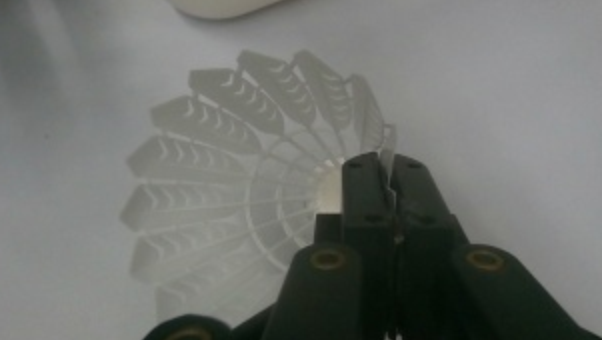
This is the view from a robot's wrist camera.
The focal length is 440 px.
Looking at this photo, what's the depth of the white shuttlecock at (235, 177)?
Answer: About 6.6 inches
Does the surface at (321, 103) appear deeper in the image than the surface at (33, 93)?
Answer: No
Distance of the surface at (5, 229) from the lens?
Answer: About 7.0 inches
As seen in the photo, which lies farther from the camera: the surface at (595, 53) or the surface at (301, 147)?
Answer: The surface at (595, 53)
Depth estimate for the surface at (13, 299), please.
Answer: About 6.6 inches
More than 4 inches between the camera and the surface at (583, 111)?
Answer: Yes
need distance the surface at (595, 53) to the white shuttlecock at (235, 177)
Answer: About 7.2 inches
